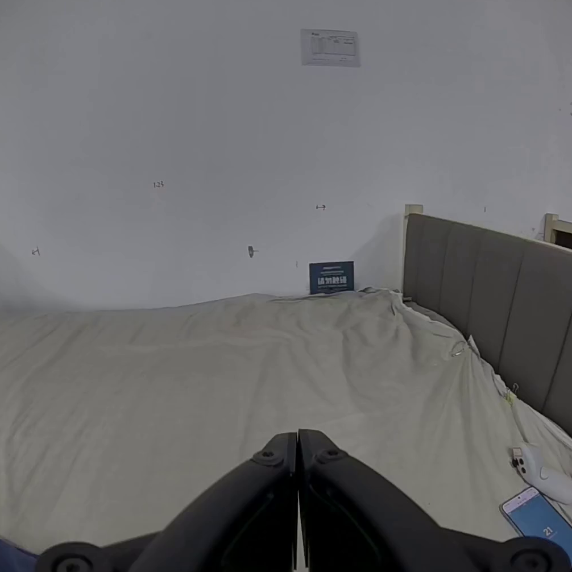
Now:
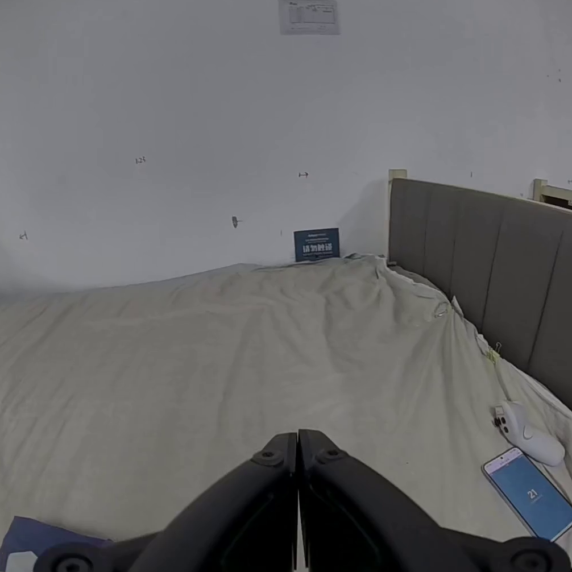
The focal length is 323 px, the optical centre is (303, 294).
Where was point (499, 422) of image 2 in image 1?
[517, 463]
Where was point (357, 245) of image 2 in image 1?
[372, 279]
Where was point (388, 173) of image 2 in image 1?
[404, 208]
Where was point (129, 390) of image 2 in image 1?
[146, 421]
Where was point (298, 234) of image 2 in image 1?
[313, 266]
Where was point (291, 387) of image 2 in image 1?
[312, 426]
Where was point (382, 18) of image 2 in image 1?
[402, 52]
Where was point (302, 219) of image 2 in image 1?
[317, 251]
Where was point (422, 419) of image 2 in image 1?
[442, 460]
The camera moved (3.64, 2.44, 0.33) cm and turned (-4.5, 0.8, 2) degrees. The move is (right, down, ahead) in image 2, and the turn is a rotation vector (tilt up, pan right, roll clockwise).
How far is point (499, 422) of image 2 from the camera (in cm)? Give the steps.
Same point in image 1: (517, 463)
Lens distortion: too large to triangulate
Estimated depth ≈ 40.2 cm
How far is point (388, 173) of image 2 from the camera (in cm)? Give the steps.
Same point in image 1: (404, 208)
Lens distortion: too large to triangulate
Estimated depth ≈ 115.6 cm
